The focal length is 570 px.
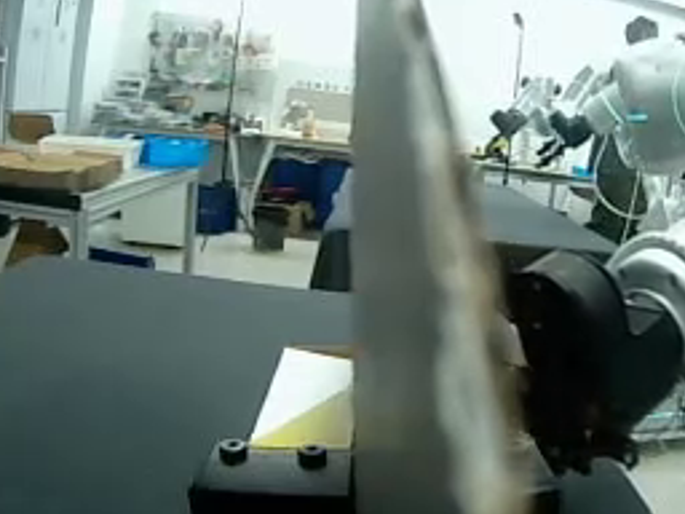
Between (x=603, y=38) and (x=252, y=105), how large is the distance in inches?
130.36

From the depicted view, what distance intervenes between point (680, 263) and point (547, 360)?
0.117 metres

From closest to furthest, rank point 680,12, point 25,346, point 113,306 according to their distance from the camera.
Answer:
point 25,346, point 113,306, point 680,12

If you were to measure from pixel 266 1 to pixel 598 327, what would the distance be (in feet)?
15.961

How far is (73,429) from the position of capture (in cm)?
38.5

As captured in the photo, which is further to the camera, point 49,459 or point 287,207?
point 287,207

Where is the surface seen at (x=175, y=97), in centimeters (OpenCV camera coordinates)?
(-146.5, -135.2, 459.4)

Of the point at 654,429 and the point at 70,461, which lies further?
the point at 654,429

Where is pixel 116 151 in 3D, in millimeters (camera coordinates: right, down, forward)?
(-759, -337, 1750)

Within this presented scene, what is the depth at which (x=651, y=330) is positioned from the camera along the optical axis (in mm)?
293

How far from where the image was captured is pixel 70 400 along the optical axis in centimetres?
42.3

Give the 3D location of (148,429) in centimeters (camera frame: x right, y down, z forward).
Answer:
(-15.1, 13.6, 40.6)

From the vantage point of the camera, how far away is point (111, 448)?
37.4 cm

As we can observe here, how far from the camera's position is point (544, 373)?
0.300 m

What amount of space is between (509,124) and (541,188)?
2.130 m

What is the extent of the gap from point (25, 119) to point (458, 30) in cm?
383.8

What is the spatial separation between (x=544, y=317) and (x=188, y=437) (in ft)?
0.902

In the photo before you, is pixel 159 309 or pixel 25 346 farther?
pixel 159 309

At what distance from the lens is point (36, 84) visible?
138.32 inches

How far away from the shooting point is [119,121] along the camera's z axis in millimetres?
4307

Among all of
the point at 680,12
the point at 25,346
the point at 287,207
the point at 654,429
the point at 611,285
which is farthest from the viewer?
the point at 680,12

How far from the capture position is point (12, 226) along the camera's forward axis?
11.210 ft

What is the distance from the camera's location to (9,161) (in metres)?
1.355
